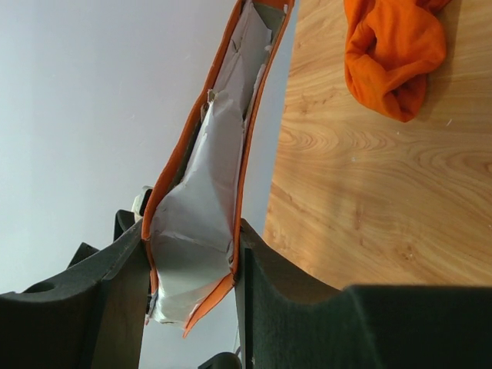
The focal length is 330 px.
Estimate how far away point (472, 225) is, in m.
0.28
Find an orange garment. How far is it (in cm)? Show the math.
Position in the image: (396, 34)
Endpoints: (345, 61), (442, 61)
Span in the image = 442 - 345 = 97 px
Real span ~ 10.1 cm
Depth = focal length * real span / span in the image = 330 * 10.1 / 97 = 34.4 cm
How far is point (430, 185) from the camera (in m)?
0.32
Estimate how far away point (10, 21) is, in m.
0.64
